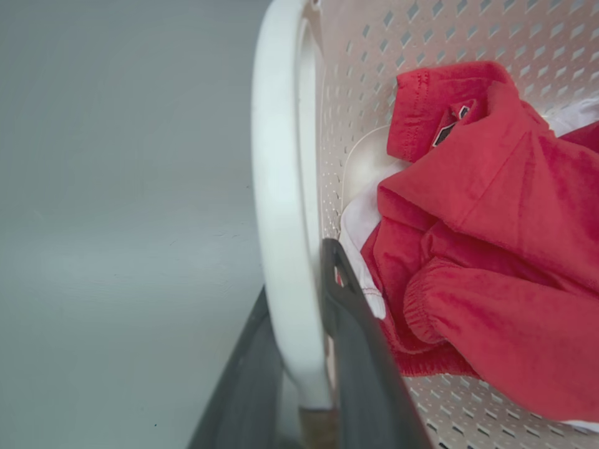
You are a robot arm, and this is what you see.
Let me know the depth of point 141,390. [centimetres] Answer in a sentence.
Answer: Point 141,390 sits 29.6 cm from the camera.
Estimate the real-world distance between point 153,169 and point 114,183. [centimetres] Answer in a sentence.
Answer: The Euclidean distance from point 153,169 to point 114,183 measures 5.0 cm.
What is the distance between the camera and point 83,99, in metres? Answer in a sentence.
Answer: Point 83,99 has a depth from the camera of 0.384 m.
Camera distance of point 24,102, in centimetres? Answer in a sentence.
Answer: Relative to the camera, point 24,102 sits at a depth of 38.5 cm.
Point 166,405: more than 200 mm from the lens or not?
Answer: Yep.
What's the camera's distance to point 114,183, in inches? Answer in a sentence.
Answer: Looking through the camera, point 114,183 is about 13.5 in away.
